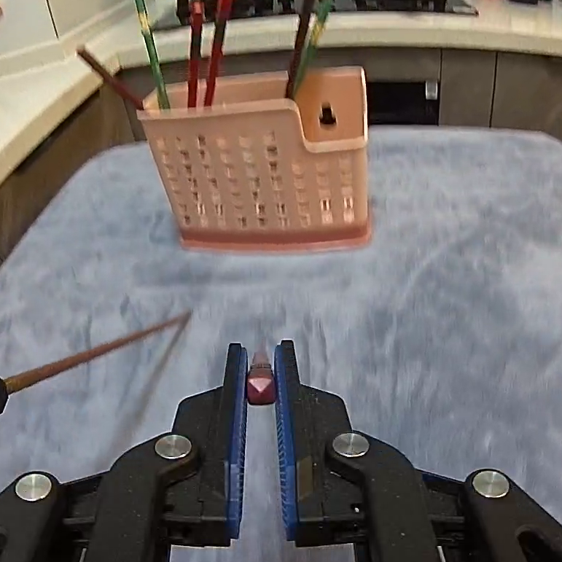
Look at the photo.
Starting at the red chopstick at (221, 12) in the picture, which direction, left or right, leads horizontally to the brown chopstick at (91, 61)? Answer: left
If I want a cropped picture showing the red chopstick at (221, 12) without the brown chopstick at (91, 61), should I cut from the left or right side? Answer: left
